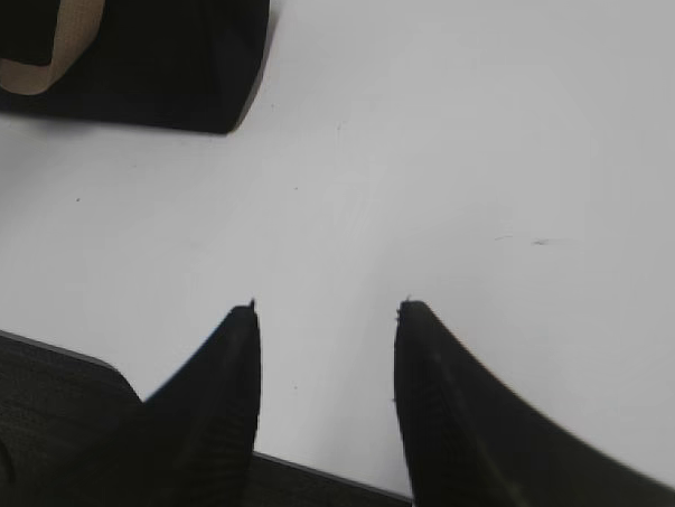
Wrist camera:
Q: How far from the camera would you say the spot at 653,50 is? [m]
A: 0.465 m
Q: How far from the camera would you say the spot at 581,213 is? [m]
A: 0.386 m
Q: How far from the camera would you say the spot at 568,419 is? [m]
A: 0.321 m
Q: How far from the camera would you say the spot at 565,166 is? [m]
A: 0.405 m
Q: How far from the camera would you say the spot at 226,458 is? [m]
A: 0.085 m
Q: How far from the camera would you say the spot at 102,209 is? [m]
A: 0.382 m
